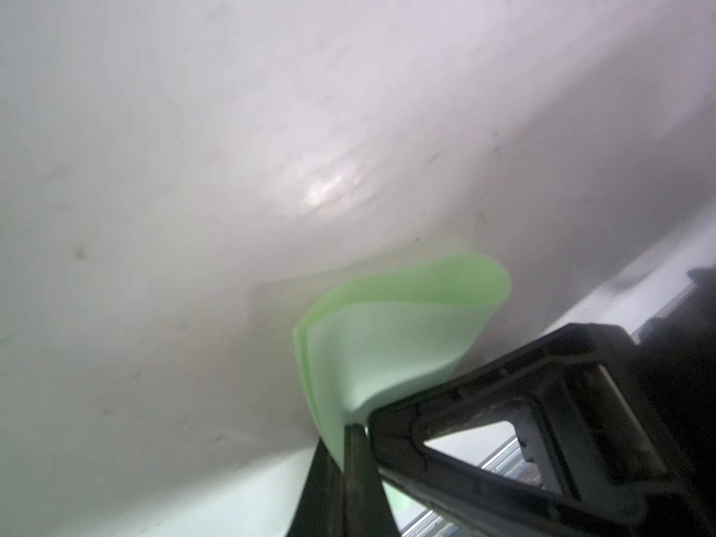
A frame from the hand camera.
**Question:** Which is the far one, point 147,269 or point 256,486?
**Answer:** Point 256,486 is deeper.

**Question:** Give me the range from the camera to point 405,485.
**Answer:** It's about 0.103 meters away.

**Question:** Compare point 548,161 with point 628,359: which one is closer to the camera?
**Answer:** Point 548,161, by the look of it.

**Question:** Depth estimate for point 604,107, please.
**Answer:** Close to 0.075 meters.

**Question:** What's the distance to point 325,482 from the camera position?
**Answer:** Approximately 0.070 meters.

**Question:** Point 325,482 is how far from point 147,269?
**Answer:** Roughly 0.057 meters.

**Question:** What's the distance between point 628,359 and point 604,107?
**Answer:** Just about 0.086 meters.

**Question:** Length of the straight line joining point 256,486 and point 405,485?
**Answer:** Looks like 0.048 meters.

